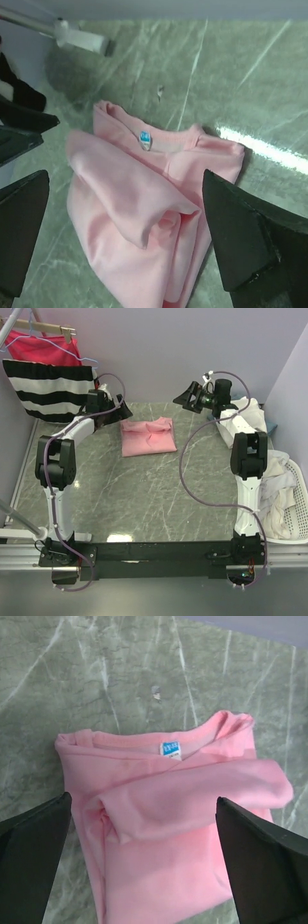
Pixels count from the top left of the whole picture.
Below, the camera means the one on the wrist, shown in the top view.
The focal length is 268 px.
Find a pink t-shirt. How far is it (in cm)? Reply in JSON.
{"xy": [139, 206], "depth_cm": 24.1}
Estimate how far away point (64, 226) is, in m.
0.480
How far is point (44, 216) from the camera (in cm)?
55.6
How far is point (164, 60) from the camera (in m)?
0.339
